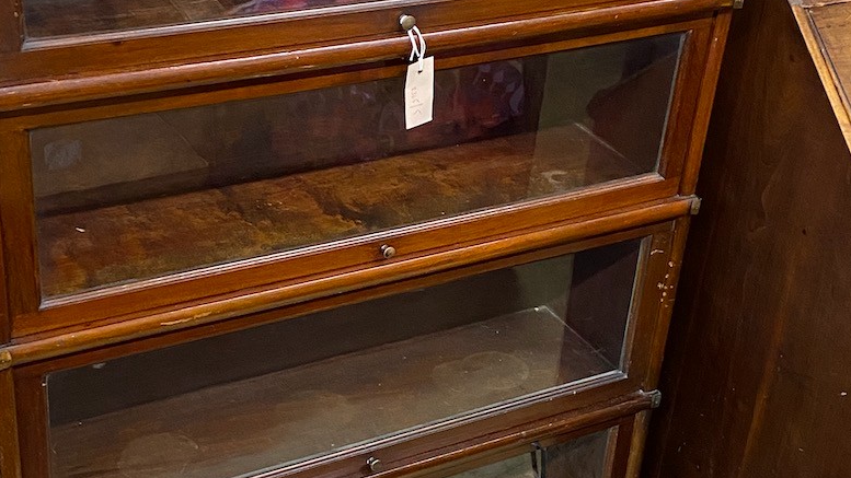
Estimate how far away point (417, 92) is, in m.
1.26
